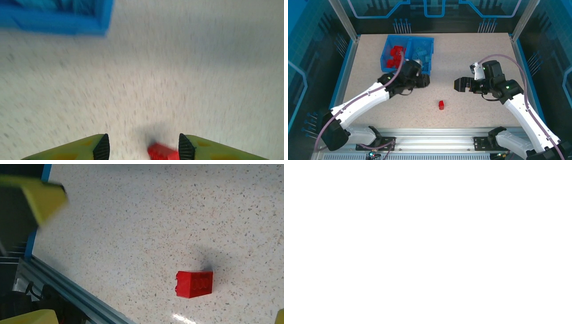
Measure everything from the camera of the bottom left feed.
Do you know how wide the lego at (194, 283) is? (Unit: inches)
Roughly 1.3 inches

